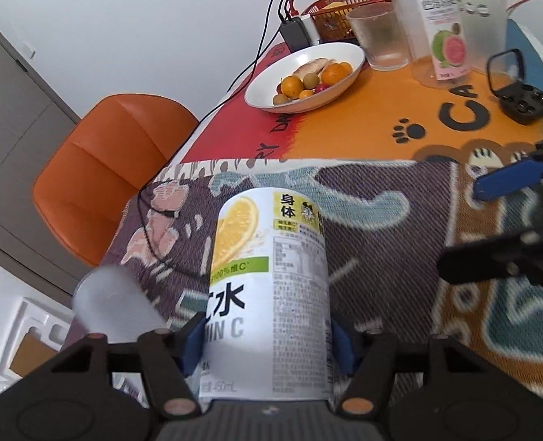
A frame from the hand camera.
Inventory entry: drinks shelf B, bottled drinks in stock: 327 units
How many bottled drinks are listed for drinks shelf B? Drinks shelf B is listed with 327 units of bottled drinks.
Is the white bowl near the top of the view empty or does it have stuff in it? has items in it
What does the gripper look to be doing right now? It seems to be grasping a white labelled bottle or can at the table.
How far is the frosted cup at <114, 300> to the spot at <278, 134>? 30.0 cm
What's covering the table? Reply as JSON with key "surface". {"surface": "multicoloured patterned tablecloth"}
